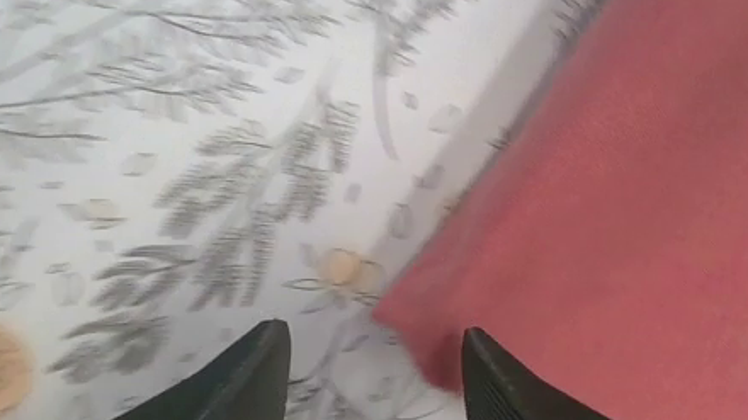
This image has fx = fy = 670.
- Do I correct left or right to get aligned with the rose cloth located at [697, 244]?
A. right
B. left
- A
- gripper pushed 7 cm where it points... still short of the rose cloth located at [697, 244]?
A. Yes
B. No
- B
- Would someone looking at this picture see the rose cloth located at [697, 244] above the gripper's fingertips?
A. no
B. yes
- B
